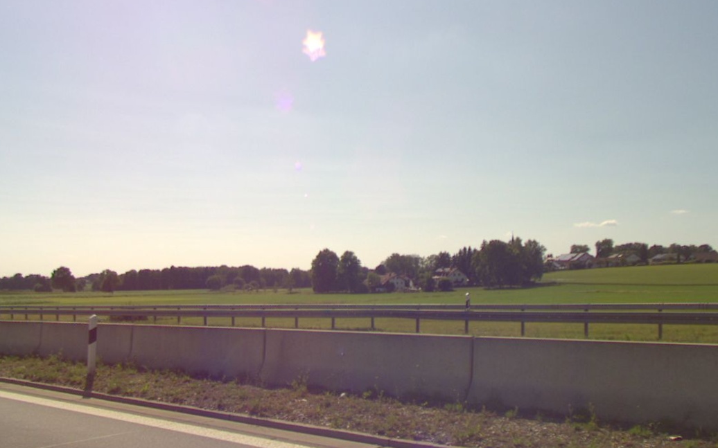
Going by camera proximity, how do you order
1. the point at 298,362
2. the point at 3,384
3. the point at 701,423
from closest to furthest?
the point at 701,423 → the point at 298,362 → the point at 3,384

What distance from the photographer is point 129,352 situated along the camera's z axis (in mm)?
12262

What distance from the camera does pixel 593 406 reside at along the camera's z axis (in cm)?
699

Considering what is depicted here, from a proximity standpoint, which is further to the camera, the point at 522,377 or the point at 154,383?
the point at 154,383

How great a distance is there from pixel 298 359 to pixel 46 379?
518 cm

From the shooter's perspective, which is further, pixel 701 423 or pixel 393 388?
pixel 393 388

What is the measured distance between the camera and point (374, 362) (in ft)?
29.2

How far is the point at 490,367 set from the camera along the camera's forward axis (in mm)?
7888

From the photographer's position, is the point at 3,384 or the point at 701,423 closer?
the point at 701,423

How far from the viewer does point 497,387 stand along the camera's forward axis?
7758 mm

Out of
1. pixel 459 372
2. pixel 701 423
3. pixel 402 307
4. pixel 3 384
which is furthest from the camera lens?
pixel 402 307

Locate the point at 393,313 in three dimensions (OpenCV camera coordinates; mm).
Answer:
(1207, 3066, 24275)

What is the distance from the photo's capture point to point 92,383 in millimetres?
11036

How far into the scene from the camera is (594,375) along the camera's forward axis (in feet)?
23.5

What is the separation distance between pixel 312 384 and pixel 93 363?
18.6ft

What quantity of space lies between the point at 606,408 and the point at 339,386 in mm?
3478

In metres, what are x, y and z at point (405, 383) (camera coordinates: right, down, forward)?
(0.57, 1.93, 8.49)

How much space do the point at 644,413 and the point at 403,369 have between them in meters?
2.90

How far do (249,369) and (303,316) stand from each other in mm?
16975

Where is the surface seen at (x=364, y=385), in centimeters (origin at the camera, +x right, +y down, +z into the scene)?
(6, 202, 879)

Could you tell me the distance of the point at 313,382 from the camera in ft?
30.2

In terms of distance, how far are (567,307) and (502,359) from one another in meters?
13.3

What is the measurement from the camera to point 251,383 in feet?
32.4
